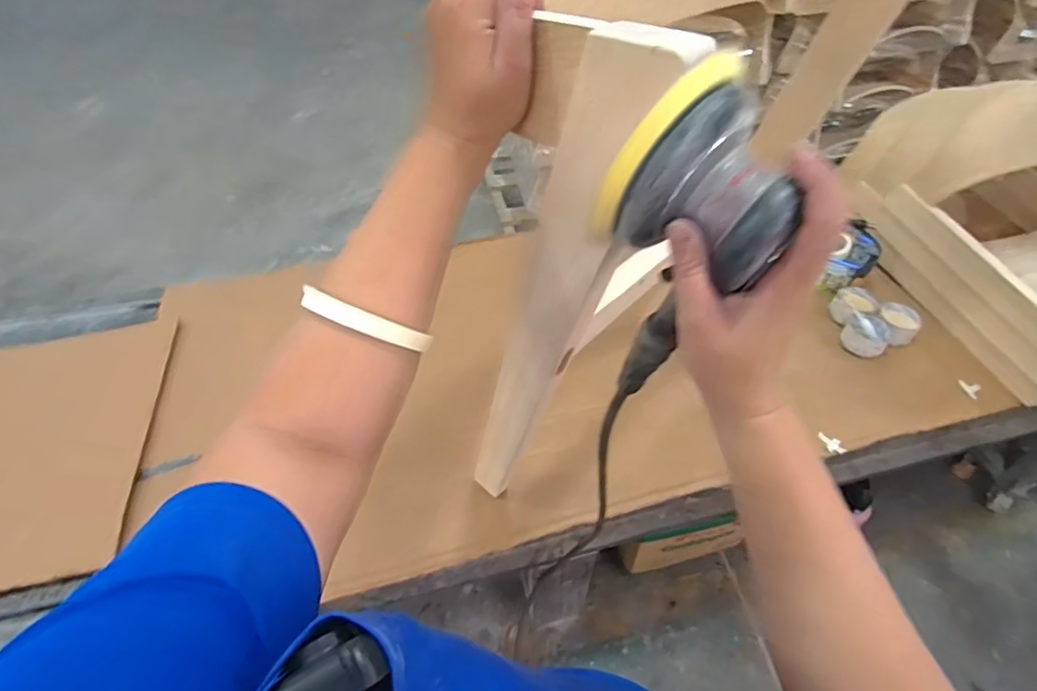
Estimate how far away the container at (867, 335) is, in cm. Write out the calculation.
Opposite edges: (839, 335), (889, 335)
Actual span ~ 9.8 cm
Span in the image = 889 - 839 = 50 px
Focal length ~ 540 px
Distance = focal length * actual span / span in the image = 540 * 9.8 / 50 = 105.8 cm
